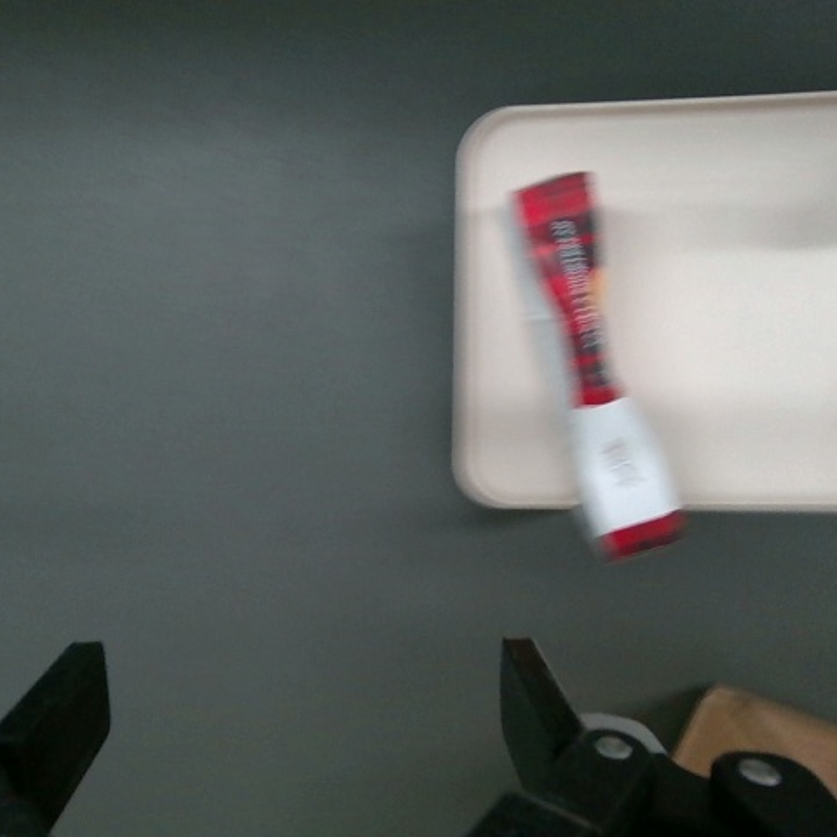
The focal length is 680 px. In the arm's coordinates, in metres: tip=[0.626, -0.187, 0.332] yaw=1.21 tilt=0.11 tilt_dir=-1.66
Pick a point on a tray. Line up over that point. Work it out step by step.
Tray: pixel (752, 208)
Spot straight below the gripper: (378, 411)
Gap right in the picture: about 0.240 m
Gap up in the picture: about 0.135 m
Picture right, in the arm's axes = (cos(yaw), sin(yaw)) = (cos(1.21), sin(1.21)) = (0.353, 0.936)
Picture up, in the arm's axes = (-sin(yaw), cos(yaw)) = (-0.936, 0.353)
Move = gap right * picture right + gap up * picture up = 0.240 * (0.353, 0.936) + 0.135 * (-0.936, 0.353) = (-0.042, 0.272) m
New position = tip + move = (0.626, -0.187) + (-0.042, 0.272) = (0.584, 0.085) m
Length of the move = sqrt((-0.042)^2 + 0.272^2) = 0.275 m
Already lined up (within 0.02 m)? 0.275 >= 0.02, so no
